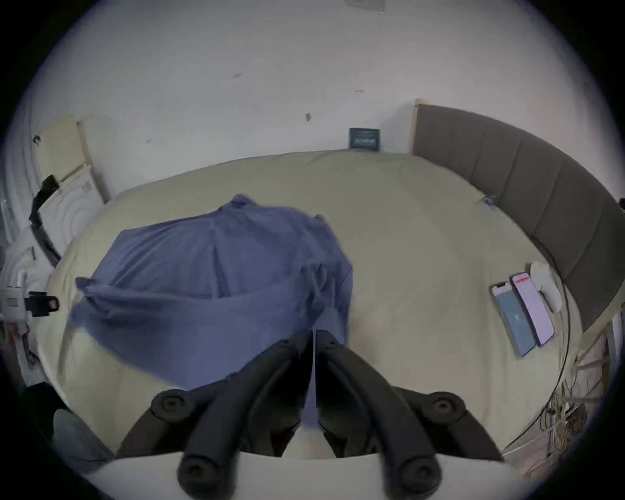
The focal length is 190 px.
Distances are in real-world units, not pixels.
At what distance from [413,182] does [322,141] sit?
604 mm

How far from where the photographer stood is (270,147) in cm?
89.2

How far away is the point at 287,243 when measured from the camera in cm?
28.5

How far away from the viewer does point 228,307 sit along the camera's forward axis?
221 mm

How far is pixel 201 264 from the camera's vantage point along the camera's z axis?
270 millimetres

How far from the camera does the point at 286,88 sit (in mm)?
681

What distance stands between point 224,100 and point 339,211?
2.968ft

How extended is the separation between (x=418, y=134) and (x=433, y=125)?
0.485ft

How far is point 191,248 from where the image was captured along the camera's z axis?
294mm

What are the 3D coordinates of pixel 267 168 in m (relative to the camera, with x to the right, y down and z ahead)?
(-0.176, -0.319, 0.665)

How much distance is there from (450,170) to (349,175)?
449 millimetres

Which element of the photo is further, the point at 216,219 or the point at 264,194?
the point at 264,194

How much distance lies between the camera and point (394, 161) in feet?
2.191

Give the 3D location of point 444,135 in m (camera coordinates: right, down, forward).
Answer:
(0.595, -0.520, 0.587)

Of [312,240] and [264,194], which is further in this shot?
[264,194]

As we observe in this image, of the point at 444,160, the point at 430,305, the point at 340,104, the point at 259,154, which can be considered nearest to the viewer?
the point at 430,305

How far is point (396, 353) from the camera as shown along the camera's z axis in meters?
0.189

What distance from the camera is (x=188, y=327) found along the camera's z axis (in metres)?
0.201

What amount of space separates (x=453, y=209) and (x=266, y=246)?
0.456 meters

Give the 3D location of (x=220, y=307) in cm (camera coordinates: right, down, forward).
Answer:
(-12.2, 7.6, 22.0)

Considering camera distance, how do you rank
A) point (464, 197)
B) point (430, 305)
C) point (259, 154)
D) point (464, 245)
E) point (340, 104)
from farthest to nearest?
1. point (259, 154)
2. point (340, 104)
3. point (464, 197)
4. point (464, 245)
5. point (430, 305)

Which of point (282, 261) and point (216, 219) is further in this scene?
point (216, 219)

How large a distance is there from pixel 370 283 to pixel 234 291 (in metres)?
0.196
